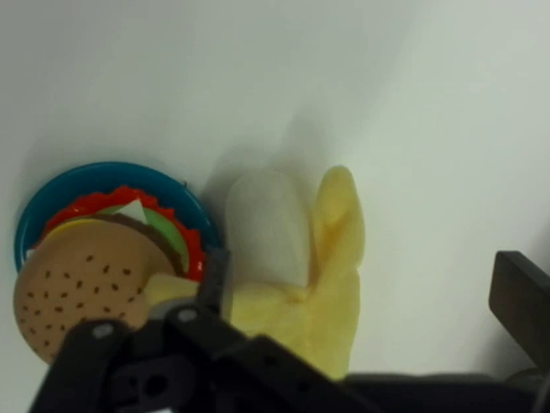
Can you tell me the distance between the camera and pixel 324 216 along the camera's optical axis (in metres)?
0.204

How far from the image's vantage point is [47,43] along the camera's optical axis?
0.214 m

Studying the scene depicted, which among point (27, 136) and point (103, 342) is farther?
point (27, 136)

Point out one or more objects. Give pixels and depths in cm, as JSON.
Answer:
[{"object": "tan-bunned toy hamburger", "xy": [86, 282], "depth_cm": 17.8}, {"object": "round teal dish", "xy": [106, 172], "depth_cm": 22.0}]

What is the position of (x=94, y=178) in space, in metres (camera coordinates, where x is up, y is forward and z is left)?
(0.013, 0.220, 0.083)

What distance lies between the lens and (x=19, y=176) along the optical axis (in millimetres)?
230

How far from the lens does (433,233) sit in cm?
25.7

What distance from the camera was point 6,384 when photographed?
26.3cm

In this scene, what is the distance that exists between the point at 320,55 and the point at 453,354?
0.184 metres

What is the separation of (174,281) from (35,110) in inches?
4.40

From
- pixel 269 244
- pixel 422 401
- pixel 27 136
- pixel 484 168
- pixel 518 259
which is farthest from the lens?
pixel 484 168

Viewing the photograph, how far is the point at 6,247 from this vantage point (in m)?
0.240

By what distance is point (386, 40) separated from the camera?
0.740ft

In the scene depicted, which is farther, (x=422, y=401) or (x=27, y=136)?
(x=27, y=136)

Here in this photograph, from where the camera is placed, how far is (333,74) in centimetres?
22.8

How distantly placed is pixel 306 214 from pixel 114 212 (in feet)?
0.271

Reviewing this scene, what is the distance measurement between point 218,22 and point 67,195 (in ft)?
0.344

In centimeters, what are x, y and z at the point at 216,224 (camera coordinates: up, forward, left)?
(-0.9, 24.4, 3.0)
